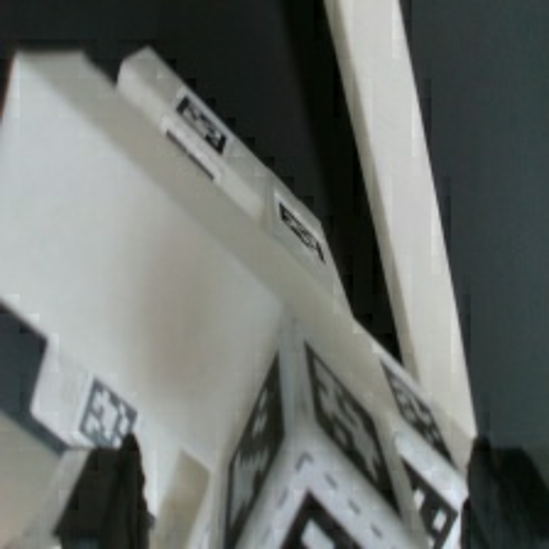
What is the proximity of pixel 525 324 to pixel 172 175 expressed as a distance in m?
0.19

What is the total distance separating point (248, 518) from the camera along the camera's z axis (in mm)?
69

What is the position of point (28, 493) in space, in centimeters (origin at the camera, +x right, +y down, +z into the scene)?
(-12.7, 6.4, 19.7)

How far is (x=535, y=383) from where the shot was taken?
0.683ft

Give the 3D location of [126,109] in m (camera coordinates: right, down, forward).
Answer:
(-0.038, -0.023, 0.098)

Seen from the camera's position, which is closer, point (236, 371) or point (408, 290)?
point (236, 371)

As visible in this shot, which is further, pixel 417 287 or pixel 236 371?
pixel 417 287

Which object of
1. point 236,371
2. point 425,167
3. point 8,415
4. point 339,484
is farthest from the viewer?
point 8,415

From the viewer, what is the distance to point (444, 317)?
162mm

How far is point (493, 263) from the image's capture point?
0.641 feet

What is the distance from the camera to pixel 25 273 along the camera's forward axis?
8.4cm

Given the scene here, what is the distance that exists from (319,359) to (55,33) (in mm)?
150

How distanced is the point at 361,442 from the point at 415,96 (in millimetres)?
97

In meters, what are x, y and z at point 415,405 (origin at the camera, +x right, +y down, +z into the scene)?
(0.038, 0.021, 0.109)

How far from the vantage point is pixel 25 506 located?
19.7 cm

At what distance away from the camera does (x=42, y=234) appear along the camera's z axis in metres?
0.08

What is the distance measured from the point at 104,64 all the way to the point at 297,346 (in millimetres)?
134

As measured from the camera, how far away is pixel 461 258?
0.636ft

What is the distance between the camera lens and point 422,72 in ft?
0.58

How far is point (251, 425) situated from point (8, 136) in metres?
0.06

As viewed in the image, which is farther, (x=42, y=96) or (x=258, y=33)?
(x=258, y=33)

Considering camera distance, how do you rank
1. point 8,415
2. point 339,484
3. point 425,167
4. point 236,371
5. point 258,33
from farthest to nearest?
1. point 8,415
2. point 258,33
3. point 425,167
4. point 236,371
5. point 339,484

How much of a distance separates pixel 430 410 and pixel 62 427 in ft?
0.52
